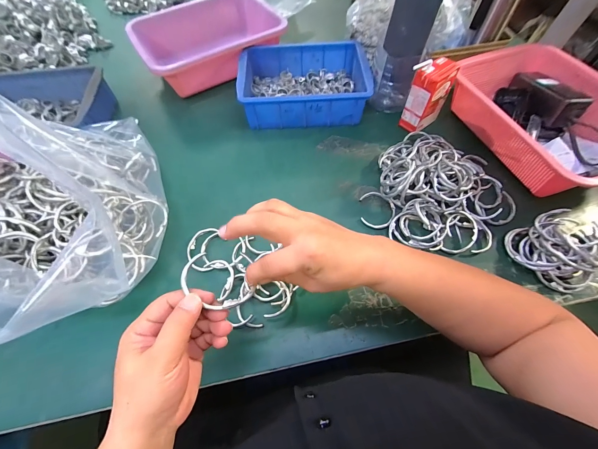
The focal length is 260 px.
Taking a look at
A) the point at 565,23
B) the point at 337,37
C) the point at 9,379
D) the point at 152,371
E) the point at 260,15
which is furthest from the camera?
the point at 337,37

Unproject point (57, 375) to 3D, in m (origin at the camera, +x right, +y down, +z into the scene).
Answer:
(-0.292, 0.184, 0.318)

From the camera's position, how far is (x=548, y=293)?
35.1cm

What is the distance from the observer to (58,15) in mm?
648

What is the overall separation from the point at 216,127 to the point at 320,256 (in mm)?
420

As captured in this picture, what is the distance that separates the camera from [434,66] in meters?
0.420

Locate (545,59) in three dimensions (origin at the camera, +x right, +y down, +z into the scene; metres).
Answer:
(0.453, -0.302, 0.481)

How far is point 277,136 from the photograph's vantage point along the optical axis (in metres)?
0.504

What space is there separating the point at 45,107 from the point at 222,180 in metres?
0.413

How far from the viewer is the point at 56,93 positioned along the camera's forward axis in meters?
0.557

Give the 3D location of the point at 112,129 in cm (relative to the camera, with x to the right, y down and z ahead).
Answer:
(-32.0, -16.3, 44.8)

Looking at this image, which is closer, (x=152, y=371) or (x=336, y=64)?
(x=152, y=371)

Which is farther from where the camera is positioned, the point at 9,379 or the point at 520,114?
the point at 520,114

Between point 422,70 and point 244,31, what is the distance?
1.613 feet

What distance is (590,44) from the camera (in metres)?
1.133

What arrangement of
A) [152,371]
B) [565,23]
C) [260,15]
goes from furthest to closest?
1. [260,15]
2. [565,23]
3. [152,371]

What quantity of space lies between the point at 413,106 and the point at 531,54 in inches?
9.75

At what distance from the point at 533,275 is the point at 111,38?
103.9cm

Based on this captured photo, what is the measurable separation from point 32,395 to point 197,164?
0.375 metres

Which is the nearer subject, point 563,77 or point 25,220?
point 25,220

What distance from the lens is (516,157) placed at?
412 millimetres

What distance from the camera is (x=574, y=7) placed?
0.429 meters

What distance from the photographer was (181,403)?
0.691 feet
